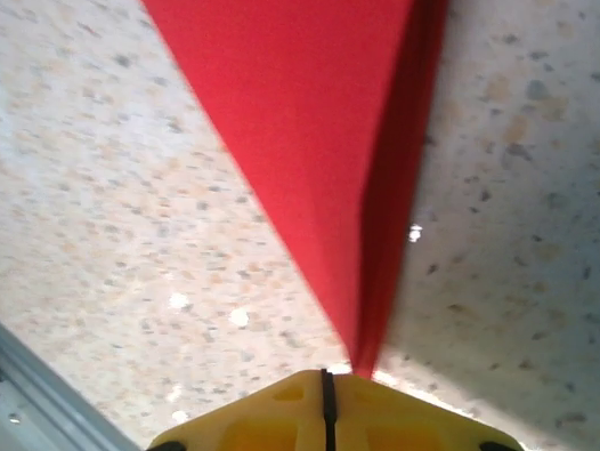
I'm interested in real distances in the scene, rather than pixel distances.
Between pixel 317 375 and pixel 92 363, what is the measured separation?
0.586ft

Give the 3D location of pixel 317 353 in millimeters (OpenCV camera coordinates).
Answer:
(5, 34, 118)

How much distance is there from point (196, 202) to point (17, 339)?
23.7 centimetres

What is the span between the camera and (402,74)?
71mm

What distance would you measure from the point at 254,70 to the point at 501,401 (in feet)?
0.271

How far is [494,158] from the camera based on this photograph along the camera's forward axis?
73mm

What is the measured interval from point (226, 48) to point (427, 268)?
5.9 centimetres

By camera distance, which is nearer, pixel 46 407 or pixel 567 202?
pixel 567 202

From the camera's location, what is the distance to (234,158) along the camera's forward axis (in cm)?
10.9

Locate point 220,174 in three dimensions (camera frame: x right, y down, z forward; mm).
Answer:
(-20, -13, 116)

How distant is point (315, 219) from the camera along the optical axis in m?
0.093

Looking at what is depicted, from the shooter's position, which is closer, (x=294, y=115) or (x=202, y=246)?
(x=294, y=115)

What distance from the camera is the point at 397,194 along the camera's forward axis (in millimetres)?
83

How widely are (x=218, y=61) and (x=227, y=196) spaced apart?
37mm

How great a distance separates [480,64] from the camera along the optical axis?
2.73 inches

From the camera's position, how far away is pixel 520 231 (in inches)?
2.93

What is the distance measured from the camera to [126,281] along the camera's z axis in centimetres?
17.0

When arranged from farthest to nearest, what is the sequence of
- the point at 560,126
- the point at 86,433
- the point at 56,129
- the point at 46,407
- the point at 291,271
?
the point at 46,407, the point at 86,433, the point at 56,129, the point at 291,271, the point at 560,126

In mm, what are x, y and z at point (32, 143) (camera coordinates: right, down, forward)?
(-103, -32, 176)

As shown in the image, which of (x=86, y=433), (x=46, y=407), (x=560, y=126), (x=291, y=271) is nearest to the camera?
(x=560, y=126)

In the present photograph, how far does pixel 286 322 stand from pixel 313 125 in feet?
0.196

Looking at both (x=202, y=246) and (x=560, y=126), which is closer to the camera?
(x=560, y=126)

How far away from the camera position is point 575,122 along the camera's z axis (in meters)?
0.064
